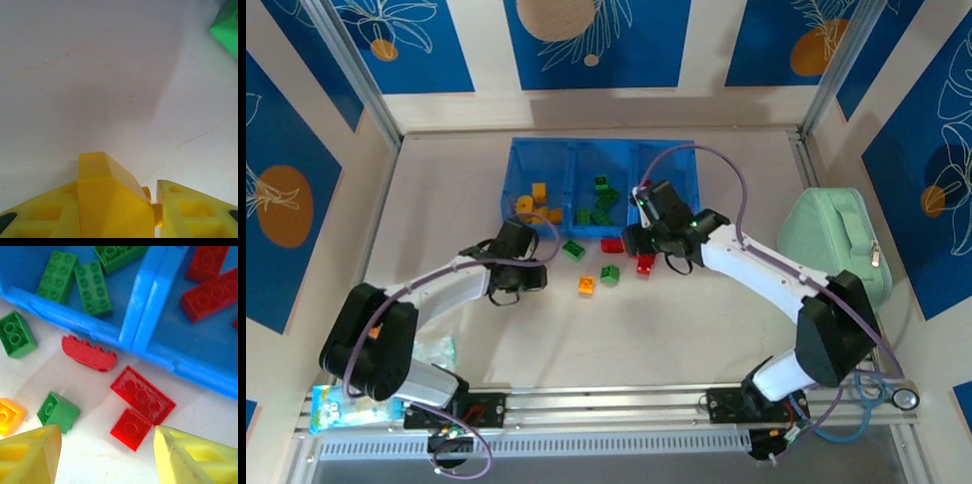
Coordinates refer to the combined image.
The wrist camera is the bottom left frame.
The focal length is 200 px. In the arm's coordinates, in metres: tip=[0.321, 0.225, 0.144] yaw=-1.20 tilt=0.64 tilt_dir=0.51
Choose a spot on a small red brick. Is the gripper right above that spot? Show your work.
Small red brick: pixel (131, 429)
Going straight down, the gripper lands at: (118, 415)
Gap right in the image ≈ 0.013 m
Gap up in the image ≈ -0.014 m
Image right, in the arm's axes = (cos(yaw), sin(yaw)) = (cos(-1.20), sin(-1.20)) = (0.362, -0.932)
Image up, in the arm's axes = (-sin(yaw), cos(yaw)) = (0.932, 0.362)
Move = gap right * image right + gap up * image up = 0.013 * (0.362, -0.932) + (-0.014) * (0.932, 0.362) = (-0.008, -0.017) m
Target = tip + move = (0.321, 0.225) + (-0.008, -0.017) = (0.313, 0.208) m
Length of the move = sqrt((-0.008)^2 + (-0.017)^2) = 0.019 m
Lined up (within 0.02 m)? 0.019 < 0.02, so yes
